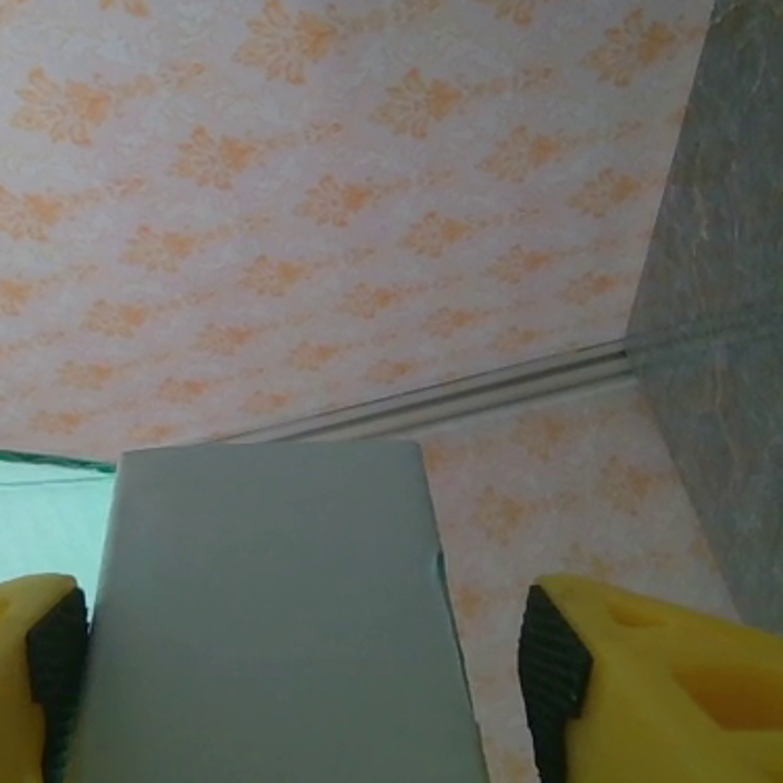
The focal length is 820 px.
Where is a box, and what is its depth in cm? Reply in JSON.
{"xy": [278, 665], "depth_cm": 9.0}
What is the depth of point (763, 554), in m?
0.558
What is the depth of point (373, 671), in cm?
9.0
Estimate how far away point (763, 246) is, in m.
0.441
